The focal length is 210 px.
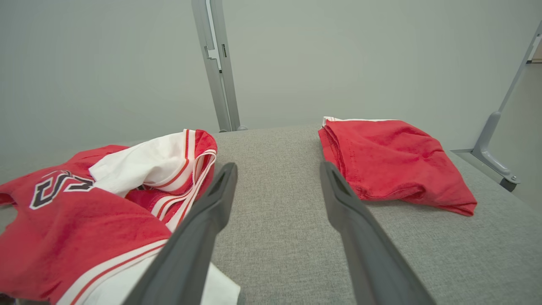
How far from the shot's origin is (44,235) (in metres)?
0.162

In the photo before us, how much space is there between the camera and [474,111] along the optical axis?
28.89 inches

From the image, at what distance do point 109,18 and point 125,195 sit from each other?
0.595 meters

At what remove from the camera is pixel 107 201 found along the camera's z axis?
185 mm

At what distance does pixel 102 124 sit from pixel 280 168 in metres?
0.715

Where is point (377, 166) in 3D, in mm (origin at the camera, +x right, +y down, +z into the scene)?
(129, 18, 249)

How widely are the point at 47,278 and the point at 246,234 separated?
0.159 metres

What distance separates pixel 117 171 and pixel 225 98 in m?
0.501

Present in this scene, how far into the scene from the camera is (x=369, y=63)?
0.643m

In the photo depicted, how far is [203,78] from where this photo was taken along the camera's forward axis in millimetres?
648

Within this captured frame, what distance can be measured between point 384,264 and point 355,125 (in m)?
0.272

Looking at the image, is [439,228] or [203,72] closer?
[439,228]

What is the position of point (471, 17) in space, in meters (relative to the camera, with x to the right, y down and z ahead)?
(0.595, -0.394, 0.576)

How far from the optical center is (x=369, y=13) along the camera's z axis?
573 millimetres

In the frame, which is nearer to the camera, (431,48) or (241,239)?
(241,239)

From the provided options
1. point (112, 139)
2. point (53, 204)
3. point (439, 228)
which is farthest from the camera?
point (112, 139)

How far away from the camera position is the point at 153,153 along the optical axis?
0.264 m

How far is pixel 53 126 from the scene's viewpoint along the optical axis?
2.276 ft

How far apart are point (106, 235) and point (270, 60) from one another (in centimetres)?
59.2

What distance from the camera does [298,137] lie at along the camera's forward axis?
0.388m

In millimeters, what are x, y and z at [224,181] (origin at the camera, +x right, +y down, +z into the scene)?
(-20, 13, 94)

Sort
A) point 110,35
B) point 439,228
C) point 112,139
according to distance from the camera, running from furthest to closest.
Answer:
1. point 112,139
2. point 110,35
3. point 439,228

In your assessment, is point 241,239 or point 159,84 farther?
point 159,84
